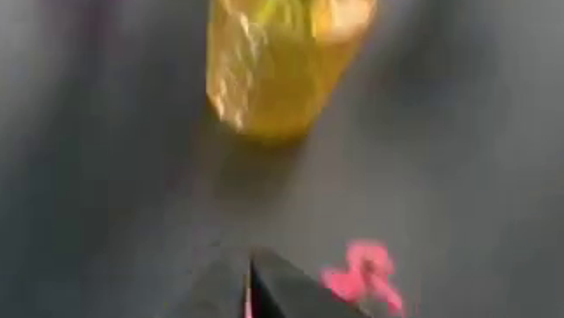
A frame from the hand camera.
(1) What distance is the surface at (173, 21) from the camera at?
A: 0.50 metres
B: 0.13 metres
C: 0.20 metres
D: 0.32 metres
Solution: D
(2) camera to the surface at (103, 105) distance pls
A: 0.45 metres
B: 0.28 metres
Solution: B
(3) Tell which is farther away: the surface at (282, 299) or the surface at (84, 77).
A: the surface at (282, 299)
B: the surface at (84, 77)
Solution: B
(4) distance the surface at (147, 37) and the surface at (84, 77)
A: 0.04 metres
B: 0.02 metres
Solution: A
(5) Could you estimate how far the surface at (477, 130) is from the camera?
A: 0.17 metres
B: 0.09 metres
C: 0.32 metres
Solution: C
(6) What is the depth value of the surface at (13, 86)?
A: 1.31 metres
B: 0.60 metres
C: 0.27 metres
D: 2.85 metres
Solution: C
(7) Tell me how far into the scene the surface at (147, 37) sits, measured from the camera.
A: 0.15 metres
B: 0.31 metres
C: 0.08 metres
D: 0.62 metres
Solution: B
